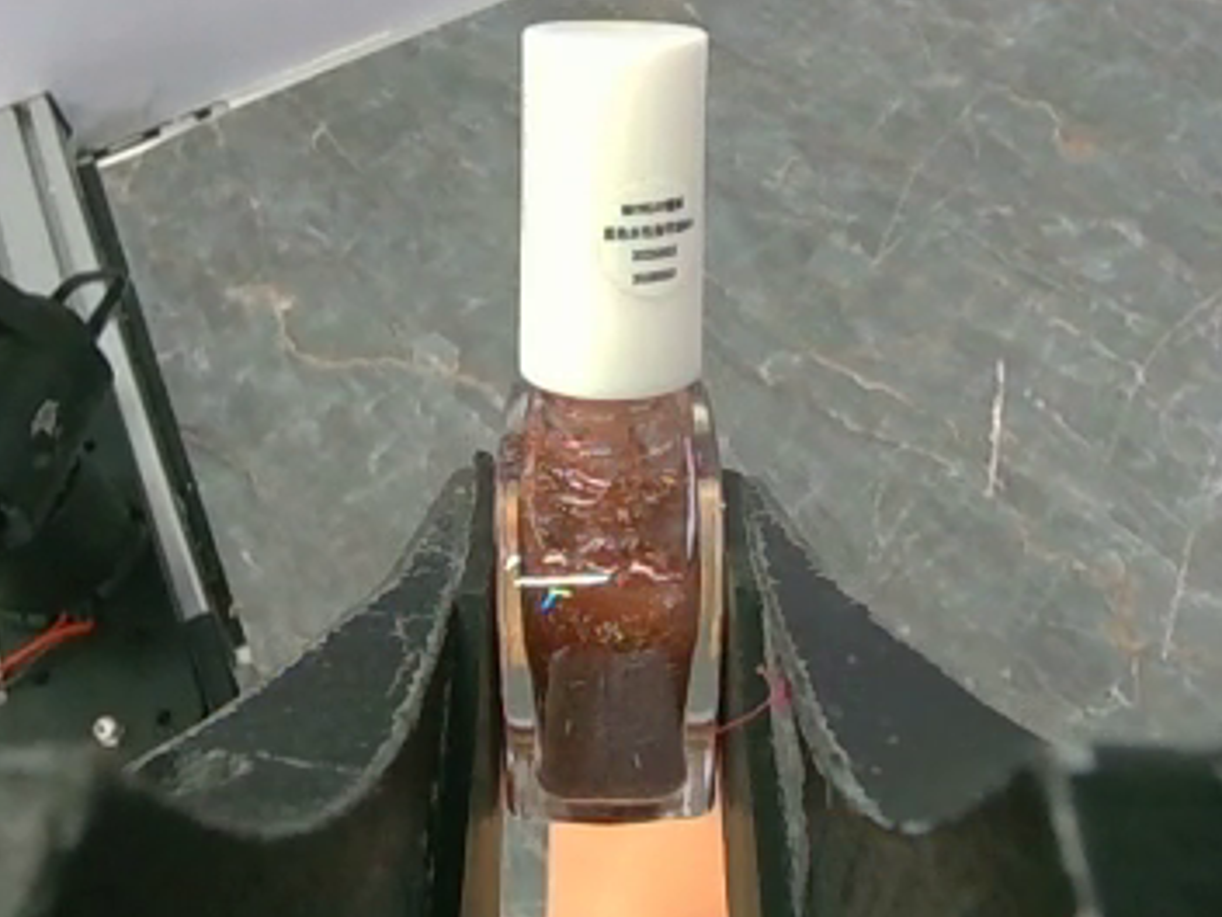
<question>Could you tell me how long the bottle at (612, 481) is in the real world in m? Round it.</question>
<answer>0.07 m</answer>
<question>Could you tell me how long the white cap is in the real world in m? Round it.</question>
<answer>0.03 m</answer>
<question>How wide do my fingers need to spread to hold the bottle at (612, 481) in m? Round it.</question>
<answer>0.02 m</answer>
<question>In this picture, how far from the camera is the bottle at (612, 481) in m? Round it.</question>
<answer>0.12 m</answer>
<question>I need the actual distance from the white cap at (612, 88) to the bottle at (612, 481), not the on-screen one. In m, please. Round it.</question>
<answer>0.03 m</answer>
